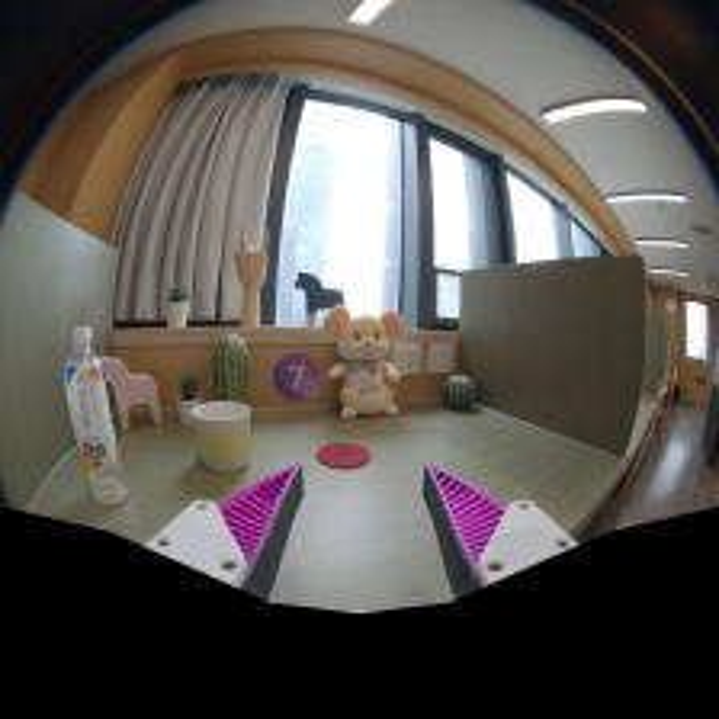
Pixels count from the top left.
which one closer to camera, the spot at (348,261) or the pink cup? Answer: Not in this picture
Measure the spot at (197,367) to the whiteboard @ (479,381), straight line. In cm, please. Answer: Not in frame
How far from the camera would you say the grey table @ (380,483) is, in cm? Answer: 36.7
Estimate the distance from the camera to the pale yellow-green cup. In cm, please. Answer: 34.0
